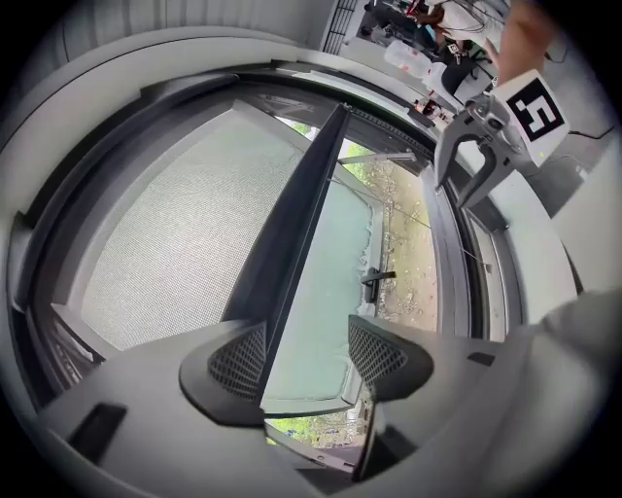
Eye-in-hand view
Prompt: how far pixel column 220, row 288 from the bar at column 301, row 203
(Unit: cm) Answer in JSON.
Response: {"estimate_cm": 25.3}

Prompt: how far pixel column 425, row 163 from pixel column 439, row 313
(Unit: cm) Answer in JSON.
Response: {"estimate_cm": 50.4}

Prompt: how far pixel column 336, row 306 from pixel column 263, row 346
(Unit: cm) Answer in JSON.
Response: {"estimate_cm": 34.5}

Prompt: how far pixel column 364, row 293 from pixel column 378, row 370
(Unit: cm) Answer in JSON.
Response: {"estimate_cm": 42.1}

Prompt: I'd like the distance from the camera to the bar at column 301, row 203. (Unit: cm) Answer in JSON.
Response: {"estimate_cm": 14.6}

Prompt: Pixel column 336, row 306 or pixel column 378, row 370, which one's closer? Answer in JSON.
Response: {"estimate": "pixel column 378, row 370"}

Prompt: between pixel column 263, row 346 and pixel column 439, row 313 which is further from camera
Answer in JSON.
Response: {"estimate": "pixel column 439, row 313"}

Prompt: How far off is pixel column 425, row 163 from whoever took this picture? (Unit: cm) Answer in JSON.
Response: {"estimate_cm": 41.4}

